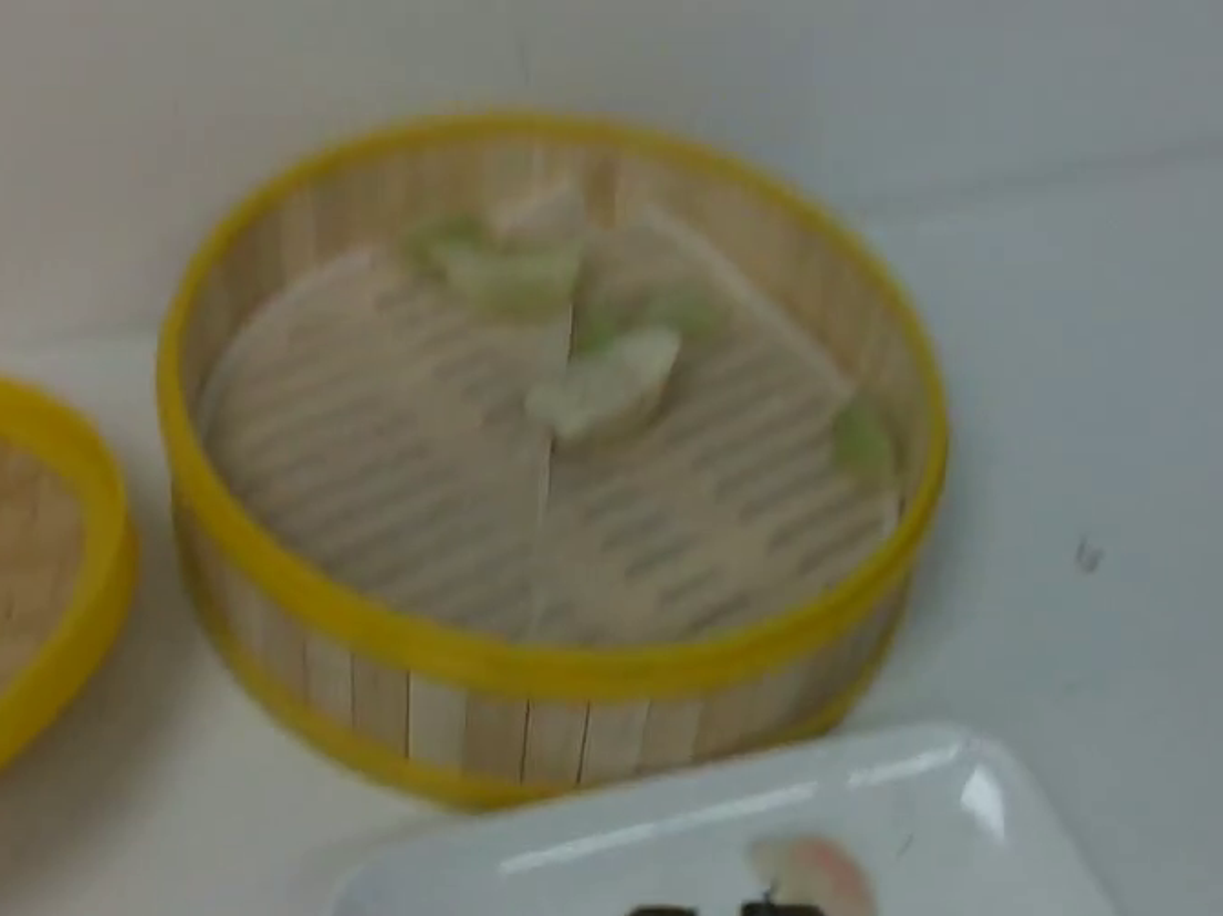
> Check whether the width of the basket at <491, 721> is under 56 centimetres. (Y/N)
Y
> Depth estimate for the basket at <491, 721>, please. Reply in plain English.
The z-distance from the camera to the basket at <491, 721> is 47.6 centimetres.
